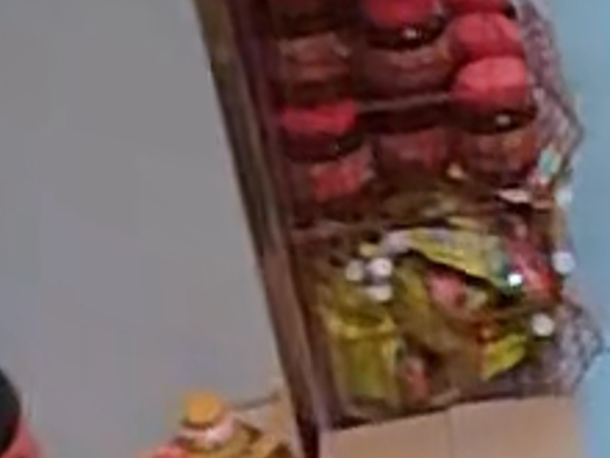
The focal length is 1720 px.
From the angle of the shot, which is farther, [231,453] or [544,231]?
[544,231]

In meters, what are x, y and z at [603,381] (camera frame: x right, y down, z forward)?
(0.327, 0.168, 1.875)

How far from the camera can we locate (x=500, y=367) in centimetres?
181.9

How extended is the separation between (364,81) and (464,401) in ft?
1.405

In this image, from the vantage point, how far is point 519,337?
1796 millimetres

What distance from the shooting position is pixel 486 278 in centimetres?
175.8

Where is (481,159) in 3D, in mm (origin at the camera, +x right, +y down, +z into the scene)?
(169, -67, 1659)

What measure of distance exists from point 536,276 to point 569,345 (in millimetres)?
88

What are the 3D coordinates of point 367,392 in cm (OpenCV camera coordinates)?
(6.6, 17.3, 183.0)

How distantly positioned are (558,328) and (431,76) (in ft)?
1.195

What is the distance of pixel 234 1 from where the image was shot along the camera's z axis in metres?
1.525

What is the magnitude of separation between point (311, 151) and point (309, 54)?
11.5 centimetres

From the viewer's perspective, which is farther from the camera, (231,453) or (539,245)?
(539,245)

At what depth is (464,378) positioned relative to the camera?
71.86 inches

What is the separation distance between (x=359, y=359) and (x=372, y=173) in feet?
0.789

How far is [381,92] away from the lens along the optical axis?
1.593 m

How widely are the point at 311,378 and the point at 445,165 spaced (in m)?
0.281

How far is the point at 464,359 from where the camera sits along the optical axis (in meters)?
1.808

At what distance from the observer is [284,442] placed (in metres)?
1.699

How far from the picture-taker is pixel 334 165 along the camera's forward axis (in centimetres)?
165.3
